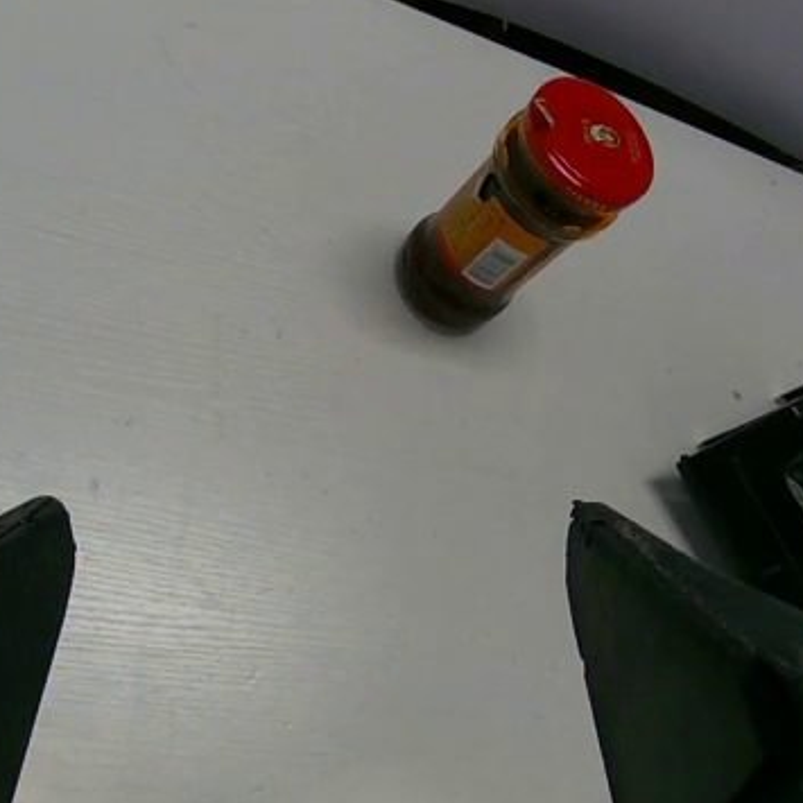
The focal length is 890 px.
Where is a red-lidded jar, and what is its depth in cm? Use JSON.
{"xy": [573, 161], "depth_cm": 37.3}
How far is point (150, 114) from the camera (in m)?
0.459
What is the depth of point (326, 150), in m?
0.499
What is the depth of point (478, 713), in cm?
41.7
